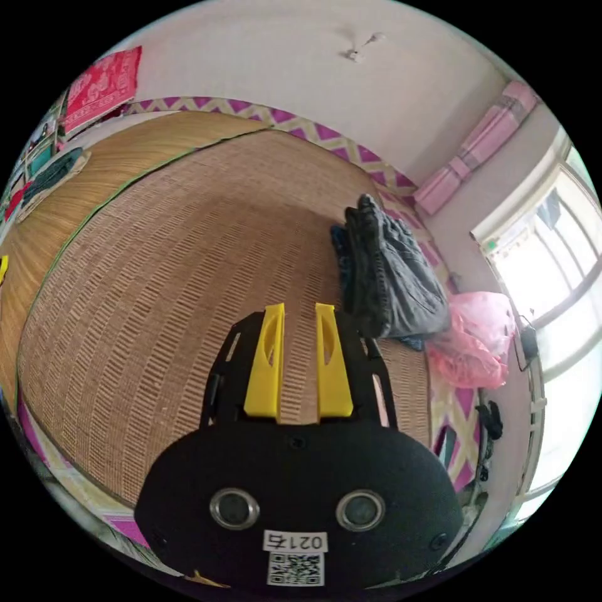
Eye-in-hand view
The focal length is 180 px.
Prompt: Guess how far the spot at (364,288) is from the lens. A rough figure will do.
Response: 31 cm.

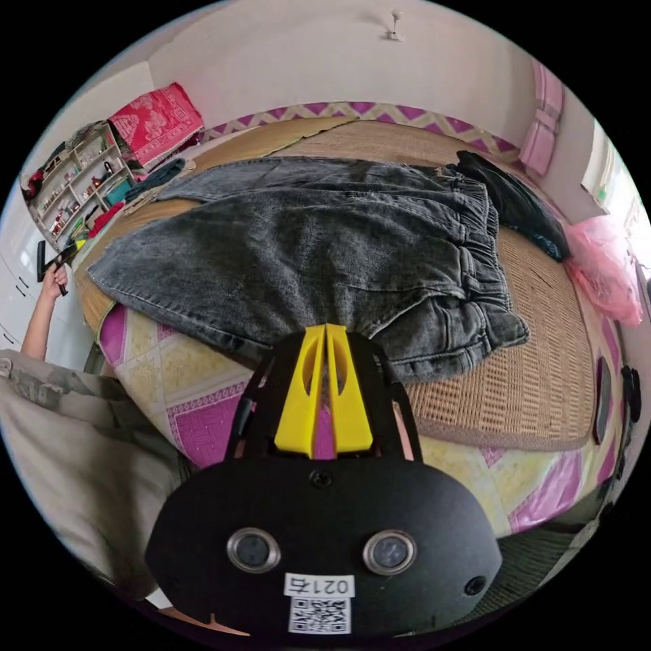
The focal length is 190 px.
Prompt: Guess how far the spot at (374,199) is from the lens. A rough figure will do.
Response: 23 cm.

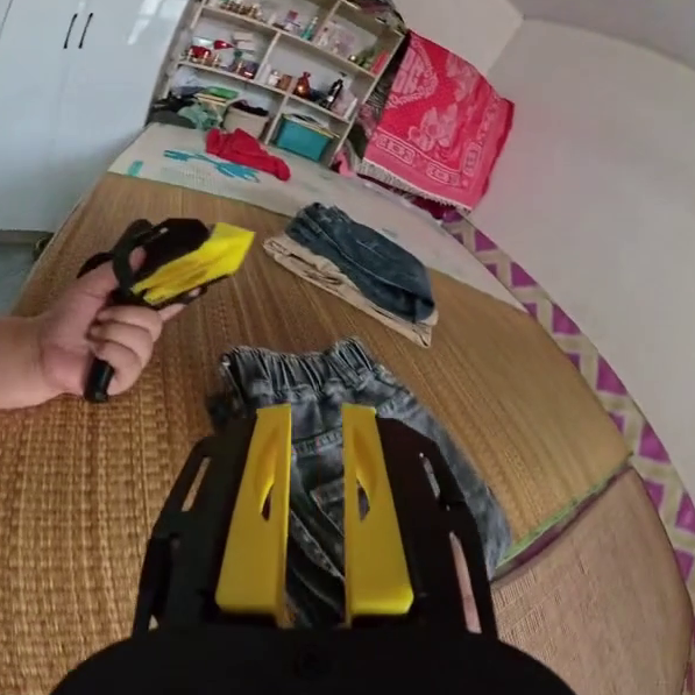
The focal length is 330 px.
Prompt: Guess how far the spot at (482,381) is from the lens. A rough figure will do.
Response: 72 cm.

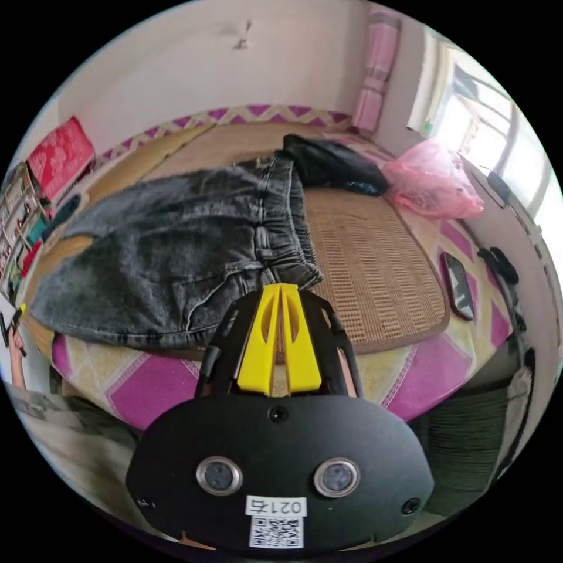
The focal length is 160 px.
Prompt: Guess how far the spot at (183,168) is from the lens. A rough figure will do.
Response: 46 cm.

